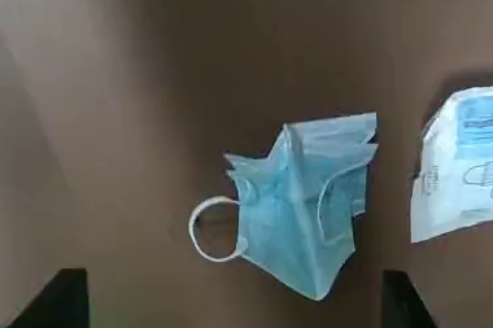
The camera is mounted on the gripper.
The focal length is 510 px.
**What forward advance puts the fingertips level with the smaller used mask in centimeters? No need to be exact. Return JSON.**
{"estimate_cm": 18}

**Is the target, the smaller used mask, left or right of where the fingers are? Return JSON.**
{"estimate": "right"}

